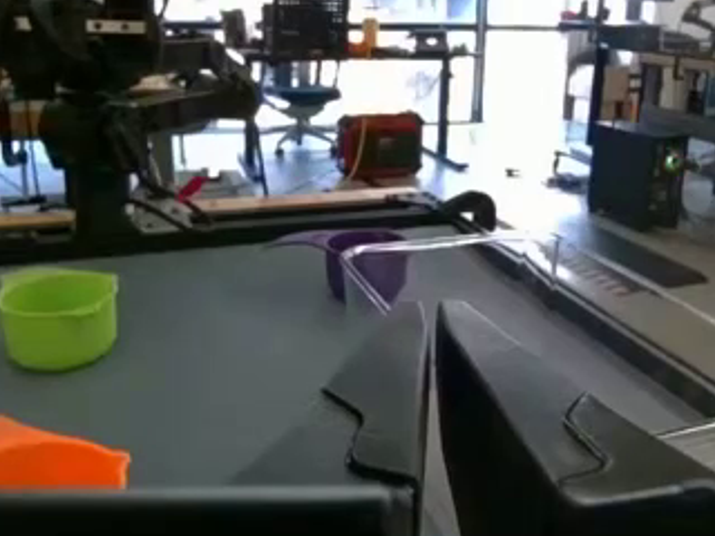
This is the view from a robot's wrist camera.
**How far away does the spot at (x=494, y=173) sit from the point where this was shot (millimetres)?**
It's about 5143 mm away.

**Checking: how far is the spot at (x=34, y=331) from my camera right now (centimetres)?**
49.8 cm, roughly.

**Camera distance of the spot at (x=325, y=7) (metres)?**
Looks like 4.529 m.

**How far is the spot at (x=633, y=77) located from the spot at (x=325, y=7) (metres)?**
Looks like 2.039 m.

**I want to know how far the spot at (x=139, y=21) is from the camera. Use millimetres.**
It's about 567 mm away.

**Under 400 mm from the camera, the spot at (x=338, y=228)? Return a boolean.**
false

